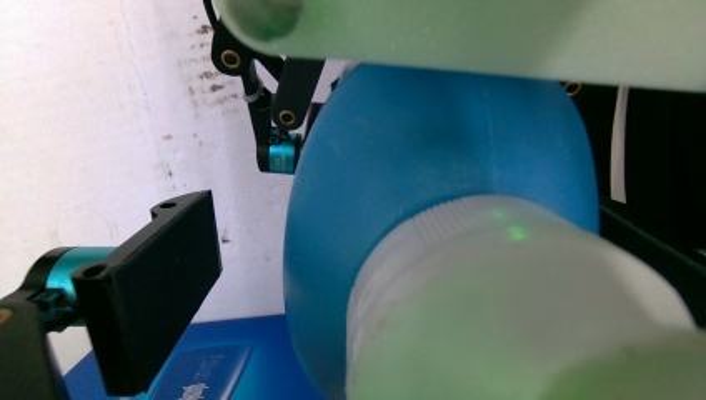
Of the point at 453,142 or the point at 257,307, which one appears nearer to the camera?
the point at 453,142

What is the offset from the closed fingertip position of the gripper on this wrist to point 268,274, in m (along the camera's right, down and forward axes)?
(-0.090, 0.063, 0.230)

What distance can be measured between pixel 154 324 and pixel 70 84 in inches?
12.28

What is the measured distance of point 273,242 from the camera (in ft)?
1.103

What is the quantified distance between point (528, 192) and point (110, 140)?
342mm

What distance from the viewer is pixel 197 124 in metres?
0.308

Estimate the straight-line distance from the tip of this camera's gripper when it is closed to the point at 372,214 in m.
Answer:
0.037

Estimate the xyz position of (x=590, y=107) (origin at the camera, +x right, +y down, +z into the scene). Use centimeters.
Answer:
(25.3, -9.9, 38.4)

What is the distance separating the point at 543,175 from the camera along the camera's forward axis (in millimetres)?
78

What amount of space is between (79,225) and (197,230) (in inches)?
12.00

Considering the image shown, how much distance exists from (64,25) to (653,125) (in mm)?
531

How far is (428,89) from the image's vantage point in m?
0.079

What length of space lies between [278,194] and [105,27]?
0.191m

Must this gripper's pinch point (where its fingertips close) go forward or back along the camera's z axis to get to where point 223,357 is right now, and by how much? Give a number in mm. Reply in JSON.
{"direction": "forward", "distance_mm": 184}

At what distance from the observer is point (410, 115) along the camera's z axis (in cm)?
7.9

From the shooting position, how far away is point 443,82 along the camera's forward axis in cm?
7.9

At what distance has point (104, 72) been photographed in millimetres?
296

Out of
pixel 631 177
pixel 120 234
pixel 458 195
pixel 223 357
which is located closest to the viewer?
pixel 458 195

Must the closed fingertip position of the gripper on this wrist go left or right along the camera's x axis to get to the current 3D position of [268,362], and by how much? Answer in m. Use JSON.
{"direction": "left", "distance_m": 0.077}

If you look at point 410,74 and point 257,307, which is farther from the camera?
point 257,307

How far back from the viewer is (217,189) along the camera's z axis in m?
0.322

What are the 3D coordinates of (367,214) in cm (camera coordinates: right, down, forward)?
(0.3, 0.3, 7.8)

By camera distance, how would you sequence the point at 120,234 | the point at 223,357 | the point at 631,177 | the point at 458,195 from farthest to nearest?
the point at 631,177 → the point at 120,234 → the point at 223,357 → the point at 458,195

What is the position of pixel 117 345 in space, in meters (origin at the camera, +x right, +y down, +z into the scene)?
(-0.048, 0.030, 0.073)

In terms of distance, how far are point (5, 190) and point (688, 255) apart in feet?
1.468

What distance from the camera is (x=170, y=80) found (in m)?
0.299

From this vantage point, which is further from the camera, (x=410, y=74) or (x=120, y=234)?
(x=120, y=234)
